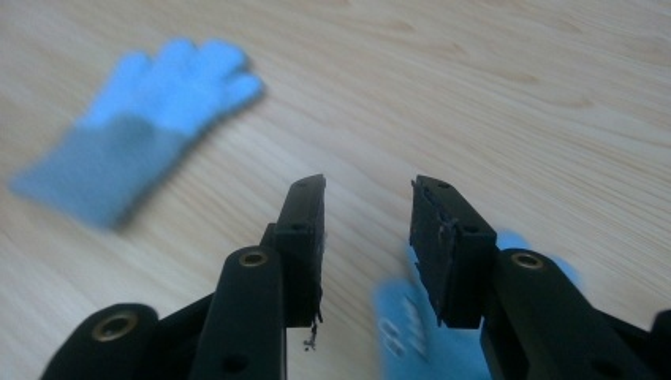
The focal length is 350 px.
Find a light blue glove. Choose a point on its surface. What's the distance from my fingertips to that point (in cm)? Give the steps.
Where the fingertips would meet: at (362, 209), depth ≈ 11.2 cm
Light blue glove: at (168, 95), depth ≈ 19.0 cm
Ahead = object depth - fingertip depth = 19.0 - 11.2 = 7.8 cm
Right of the fingertips ≈ -10.1 cm
Down from the fingertips ≈ -5.8 cm
Straight-line distance = √(ahead² + right² + down²) = √(7.8² + (-10.1)² + (-5.8)²) = 14.0 cm
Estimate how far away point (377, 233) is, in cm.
16.8
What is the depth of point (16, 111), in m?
0.20
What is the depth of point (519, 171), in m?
0.18
